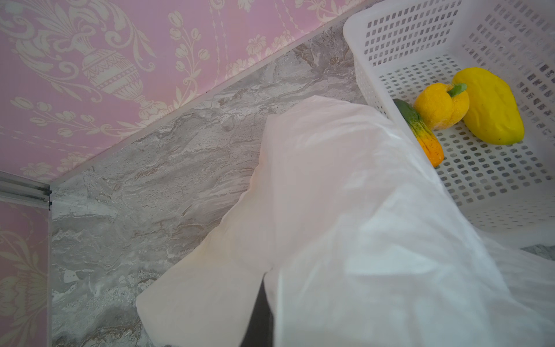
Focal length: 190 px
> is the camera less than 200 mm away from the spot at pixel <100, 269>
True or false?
False
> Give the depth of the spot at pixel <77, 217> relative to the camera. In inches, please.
About 15.6 in from the camera.
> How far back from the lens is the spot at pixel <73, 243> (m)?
Close to 0.377 m.
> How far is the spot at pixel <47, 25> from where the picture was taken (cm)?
I'd say 28.1 cm.
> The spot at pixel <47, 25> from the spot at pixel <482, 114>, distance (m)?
Approximately 0.643 m.
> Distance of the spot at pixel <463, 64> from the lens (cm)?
36.1 cm or so.
